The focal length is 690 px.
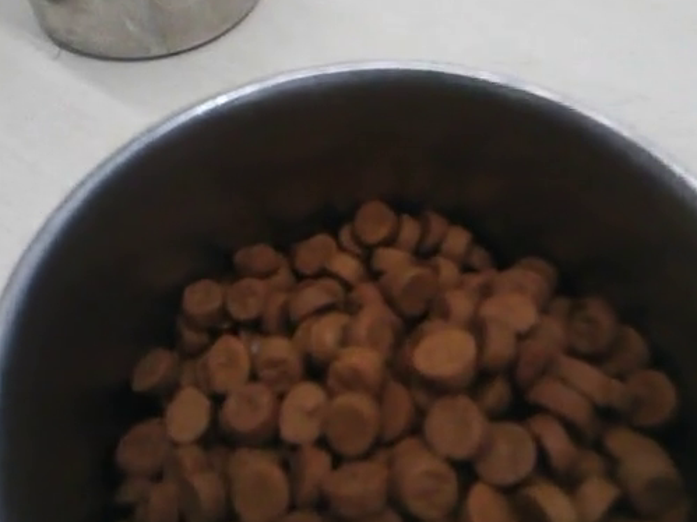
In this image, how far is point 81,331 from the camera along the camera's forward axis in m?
0.092

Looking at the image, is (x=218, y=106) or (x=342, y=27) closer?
(x=218, y=106)

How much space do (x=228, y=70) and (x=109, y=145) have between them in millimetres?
44

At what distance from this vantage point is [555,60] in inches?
8.25

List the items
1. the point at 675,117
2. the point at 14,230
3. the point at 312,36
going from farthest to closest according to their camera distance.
the point at 312,36 → the point at 675,117 → the point at 14,230

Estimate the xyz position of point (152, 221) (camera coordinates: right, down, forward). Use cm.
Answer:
(-2.8, -0.6, 9.8)

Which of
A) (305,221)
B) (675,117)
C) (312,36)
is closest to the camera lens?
(305,221)

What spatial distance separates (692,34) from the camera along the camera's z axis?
216 mm

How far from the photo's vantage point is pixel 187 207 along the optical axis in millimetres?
102

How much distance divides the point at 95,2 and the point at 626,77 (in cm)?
15.8

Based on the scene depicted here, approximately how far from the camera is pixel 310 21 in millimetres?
221

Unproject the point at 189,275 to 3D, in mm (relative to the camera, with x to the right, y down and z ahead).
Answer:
(-25, 2, 110)

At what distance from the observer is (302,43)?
0.215m

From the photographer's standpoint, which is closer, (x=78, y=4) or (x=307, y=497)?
(x=307, y=497)

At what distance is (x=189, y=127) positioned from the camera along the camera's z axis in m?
0.094

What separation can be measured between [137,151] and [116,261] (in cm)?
1.6

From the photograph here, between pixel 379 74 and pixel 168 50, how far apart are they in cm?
13.2

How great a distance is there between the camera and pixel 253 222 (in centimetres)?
11.3

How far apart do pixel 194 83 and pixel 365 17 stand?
0.061 meters

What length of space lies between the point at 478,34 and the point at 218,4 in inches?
3.26

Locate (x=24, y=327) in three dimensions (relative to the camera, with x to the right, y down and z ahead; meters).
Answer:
(-0.037, 0.008, 0.080)

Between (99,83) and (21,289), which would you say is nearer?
(21,289)

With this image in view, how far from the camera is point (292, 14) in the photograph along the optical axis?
0.735 feet
